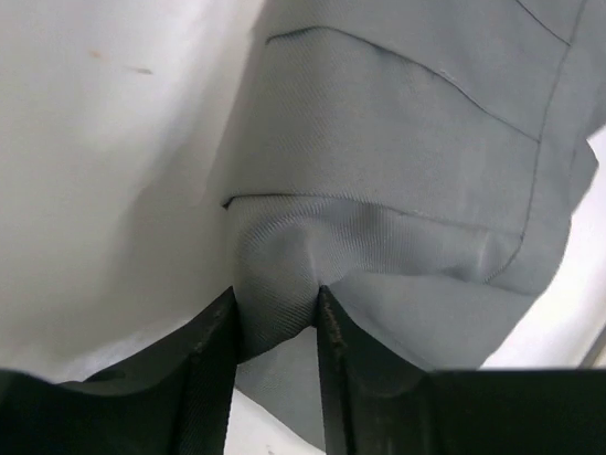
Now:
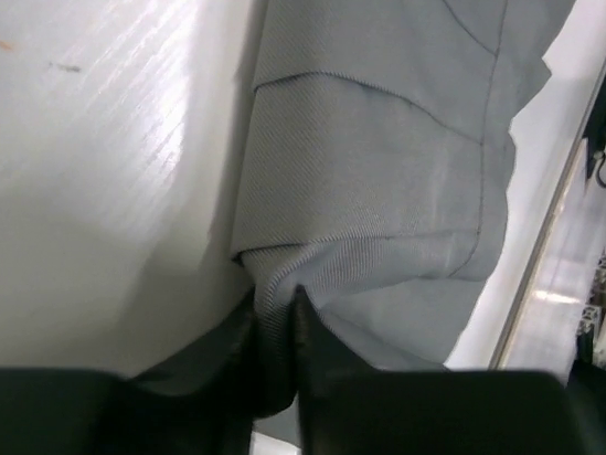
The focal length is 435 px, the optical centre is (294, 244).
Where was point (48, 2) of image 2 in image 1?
[129, 20]
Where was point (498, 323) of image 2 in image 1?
[578, 348]
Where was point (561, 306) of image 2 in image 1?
out of view
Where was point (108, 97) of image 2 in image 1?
[171, 95]
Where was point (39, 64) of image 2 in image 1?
[118, 68]
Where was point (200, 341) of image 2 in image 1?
on the gripper
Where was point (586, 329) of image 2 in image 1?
out of view
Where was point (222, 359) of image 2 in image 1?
on the gripper
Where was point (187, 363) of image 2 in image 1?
on the gripper
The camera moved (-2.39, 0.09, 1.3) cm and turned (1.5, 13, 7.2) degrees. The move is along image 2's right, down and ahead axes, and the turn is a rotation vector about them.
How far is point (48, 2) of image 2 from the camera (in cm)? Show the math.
In image 1: (129, 20)
Lens distortion: small
Without the rotation = (129, 20) rotated by (-1.5, -13, -7.2) degrees = (-24, 37)
Disparity in x = -24 − 48 = -72 px
Pixels from centre = -24 − 294 = -318 px
Depth = (focal length × move right − pixels from centre × move ahead) / disparity = (435 × (-2.39) − (-318) × 1.3) / (-72) = (-1039.65 − (-413.4)) / (-72) = -626.25 / (-72) = 8.7 cm
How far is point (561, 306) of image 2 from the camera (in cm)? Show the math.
In image 1: out of view, so can't triangulate
Depth by eye ≈ 63.3 cm
